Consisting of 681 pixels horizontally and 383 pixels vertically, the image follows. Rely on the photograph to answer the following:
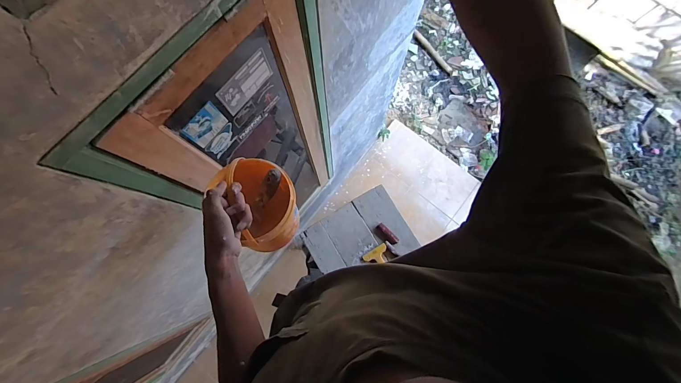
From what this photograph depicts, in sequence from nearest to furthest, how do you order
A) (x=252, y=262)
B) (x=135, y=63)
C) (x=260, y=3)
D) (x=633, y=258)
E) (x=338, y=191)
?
(x=633, y=258) < (x=135, y=63) < (x=260, y=3) < (x=252, y=262) < (x=338, y=191)

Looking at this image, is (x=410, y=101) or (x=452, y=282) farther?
(x=410, y=101)

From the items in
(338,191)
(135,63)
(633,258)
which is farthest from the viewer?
(338,191)

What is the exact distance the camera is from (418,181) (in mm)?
2284

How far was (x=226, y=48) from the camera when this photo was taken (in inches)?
19.52

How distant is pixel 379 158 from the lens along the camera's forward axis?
2.34 meters

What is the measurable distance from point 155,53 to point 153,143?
0.16 meters

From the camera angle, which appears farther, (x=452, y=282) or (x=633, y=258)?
(x=452, y=282)

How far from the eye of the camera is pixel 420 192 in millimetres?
2264

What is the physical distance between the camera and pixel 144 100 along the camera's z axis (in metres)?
0.42

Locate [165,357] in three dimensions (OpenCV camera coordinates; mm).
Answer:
(-844, 803, 1469)

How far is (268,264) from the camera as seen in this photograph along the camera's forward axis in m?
1.97

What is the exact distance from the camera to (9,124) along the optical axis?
1.005 ft

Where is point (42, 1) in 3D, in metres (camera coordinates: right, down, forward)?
(-0.261, -0.166, 0.266)

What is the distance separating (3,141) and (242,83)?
360 millimetres

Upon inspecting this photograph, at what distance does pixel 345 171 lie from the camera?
81.80 inches

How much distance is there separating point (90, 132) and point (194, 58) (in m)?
0.17

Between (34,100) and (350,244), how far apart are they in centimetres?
98.3

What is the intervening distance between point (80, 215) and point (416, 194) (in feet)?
6.71

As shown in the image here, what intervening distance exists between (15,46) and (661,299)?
529 millimetres

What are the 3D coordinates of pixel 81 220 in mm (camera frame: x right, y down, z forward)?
(-395, 44, 465)

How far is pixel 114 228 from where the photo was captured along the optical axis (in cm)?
54.6

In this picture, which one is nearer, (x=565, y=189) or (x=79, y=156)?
(x=565, y=189)
